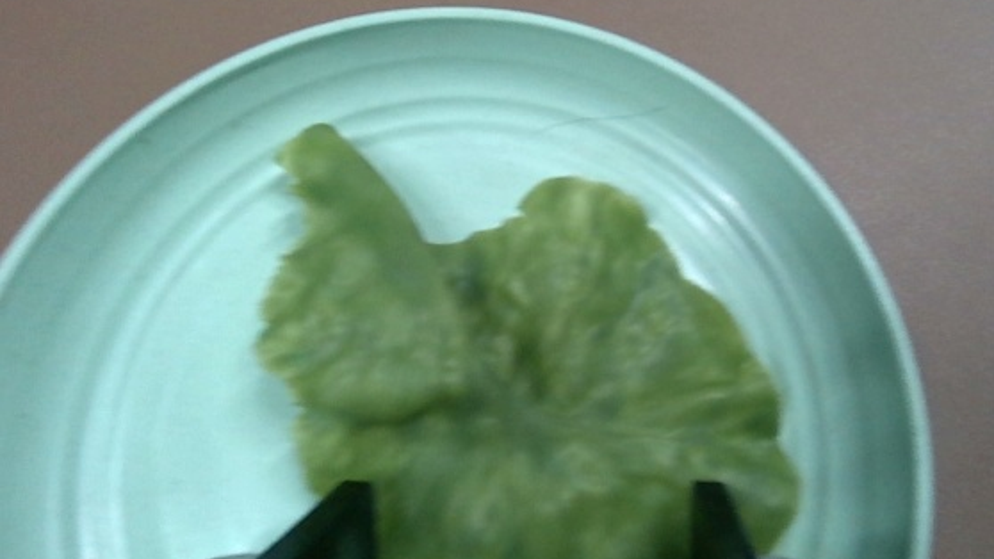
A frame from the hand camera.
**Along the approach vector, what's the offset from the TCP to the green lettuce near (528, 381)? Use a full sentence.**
Counting only the direction the gripper points, the green lettuce near (528, 381) is ahead of the jaw tips by 0.2 inches.

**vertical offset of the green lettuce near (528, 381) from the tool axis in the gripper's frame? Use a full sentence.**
The up/down move of the end effector in its own frame that lines it up with the green lettuce near (528, 381) is 1.3 inches up.

